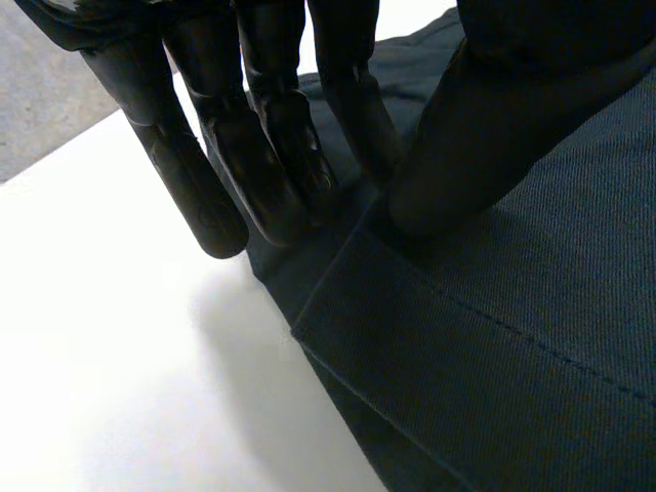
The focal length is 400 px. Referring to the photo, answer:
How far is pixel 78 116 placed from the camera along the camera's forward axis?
0.55m

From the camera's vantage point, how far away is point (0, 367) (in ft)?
0.68

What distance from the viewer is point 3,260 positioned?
0.886 feet

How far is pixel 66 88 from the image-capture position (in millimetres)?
530
